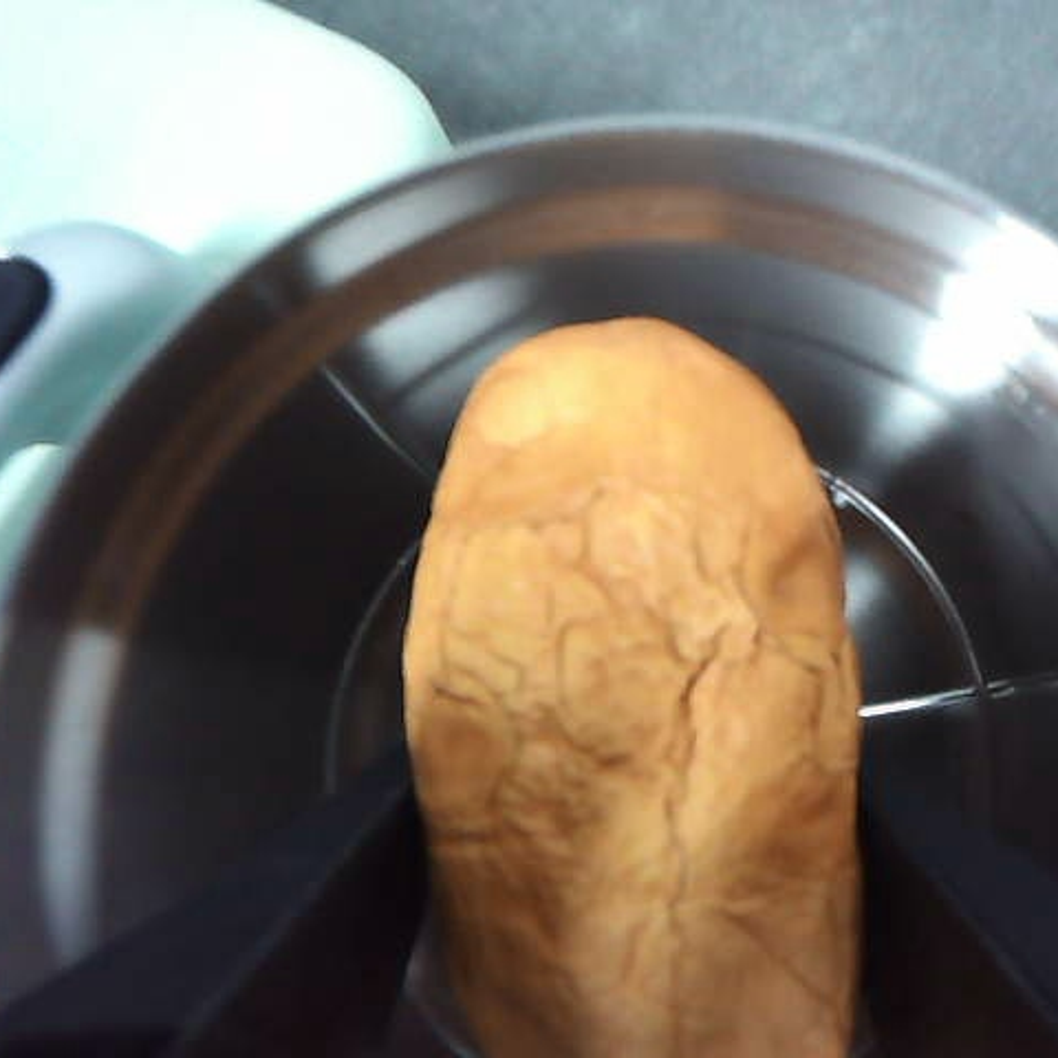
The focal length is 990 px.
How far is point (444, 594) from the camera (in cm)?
9.7
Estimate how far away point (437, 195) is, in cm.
13.1
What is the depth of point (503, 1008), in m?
0.090
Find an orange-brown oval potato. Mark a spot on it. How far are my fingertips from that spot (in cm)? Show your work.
Where the fingertips would meet: at (633, 764), depth ≈ 12.3 cm
Orange-brown oval potato: at (631, 651), depth ≈ 8.9 cm
Ahead = object depth - fingertip depth = 8.9 - 12.3 = -3.4 cm
Right of the fingertips ≈ 0.0 cm
Down from the fingertips ≈ -1.8 cm
Total distance = √(ahead² + right² + down²) = √((-3.4)² + 0.0² + (-1.8)²) = 3.8 cm
